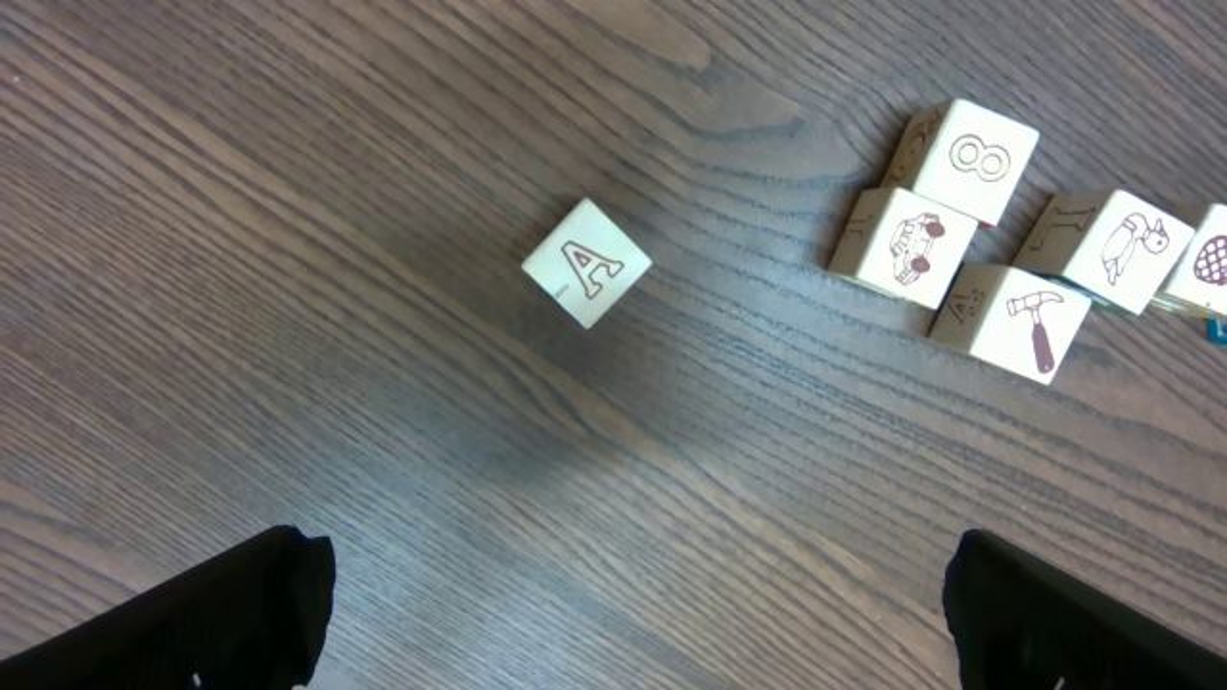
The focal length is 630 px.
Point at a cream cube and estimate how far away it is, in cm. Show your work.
Pixel: (905, 240)
Edges: (849, 222), (957, 268)
Apparent span = sqrt((957 - 849)**2 + (268 - 222)**2) = 117 px
Real span ~ 3.7 cm
Distance = focal length * real span / apparent span = 630 * 3.7 / 117 = 19.9 cm
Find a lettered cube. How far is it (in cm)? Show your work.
Pixel: (1105, 242)
Edges: (1083, 288), (1130, 194)
Apparent span = sqrt((1130 - 1083)**2 + (288 - 194)**2) = 105 px
Real span ~ 3.2 cm
Distance = focal length * real span / apparent span = 630 * 3.2 / 105 = 19.2 cm
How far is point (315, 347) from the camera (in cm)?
22.8
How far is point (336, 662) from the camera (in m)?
0.25
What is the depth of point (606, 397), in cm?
23.3
